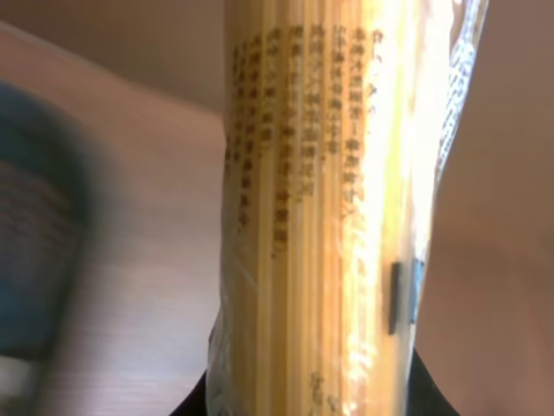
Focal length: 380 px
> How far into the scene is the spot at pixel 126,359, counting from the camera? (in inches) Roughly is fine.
17 in
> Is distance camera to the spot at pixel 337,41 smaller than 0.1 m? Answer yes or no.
yes
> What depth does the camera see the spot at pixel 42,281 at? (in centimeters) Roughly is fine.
42 cm
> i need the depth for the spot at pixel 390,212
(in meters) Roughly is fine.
0.07 m
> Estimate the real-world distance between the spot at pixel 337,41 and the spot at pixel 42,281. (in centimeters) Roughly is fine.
45 cm
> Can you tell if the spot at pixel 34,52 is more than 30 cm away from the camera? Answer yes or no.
yes
